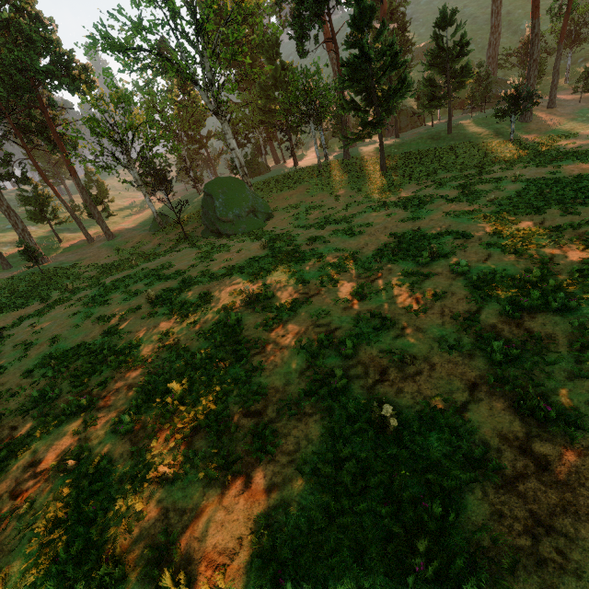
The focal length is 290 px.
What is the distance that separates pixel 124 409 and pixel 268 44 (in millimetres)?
46020

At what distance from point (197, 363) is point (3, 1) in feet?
129

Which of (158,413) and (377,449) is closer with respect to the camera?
(377,449)

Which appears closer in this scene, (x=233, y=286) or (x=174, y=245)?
(x=233, y=286)

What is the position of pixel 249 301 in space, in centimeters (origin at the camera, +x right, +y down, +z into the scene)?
(-207, 32, 1366)

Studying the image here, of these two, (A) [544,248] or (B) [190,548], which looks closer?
(B) [190,548]

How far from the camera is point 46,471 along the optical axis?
7793mm

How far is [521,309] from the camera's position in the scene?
9.21m

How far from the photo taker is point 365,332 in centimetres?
992

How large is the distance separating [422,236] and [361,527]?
15.4 meters

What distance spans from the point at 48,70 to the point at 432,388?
42.0 meters

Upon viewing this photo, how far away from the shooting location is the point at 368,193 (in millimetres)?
28172

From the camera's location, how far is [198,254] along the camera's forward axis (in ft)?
76.4

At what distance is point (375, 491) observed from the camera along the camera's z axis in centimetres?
555

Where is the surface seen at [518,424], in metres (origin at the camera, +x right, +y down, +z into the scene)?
(4.52, 2.62, 5.93)

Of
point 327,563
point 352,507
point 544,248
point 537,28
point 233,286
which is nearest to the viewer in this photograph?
point 327,563

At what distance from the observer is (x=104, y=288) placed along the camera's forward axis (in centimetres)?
2061

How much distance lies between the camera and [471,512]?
4.93 meters

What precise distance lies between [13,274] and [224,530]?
36753 mm

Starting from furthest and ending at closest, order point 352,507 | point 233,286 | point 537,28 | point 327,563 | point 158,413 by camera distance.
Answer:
point 537,28
point 233,286
point 158,413
point 352,507
point 327,563

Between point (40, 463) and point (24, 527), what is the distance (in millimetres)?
1923

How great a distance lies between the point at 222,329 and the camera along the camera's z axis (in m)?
12.3

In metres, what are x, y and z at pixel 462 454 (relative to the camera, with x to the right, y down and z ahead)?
(3.25, 3.09, 5.71)
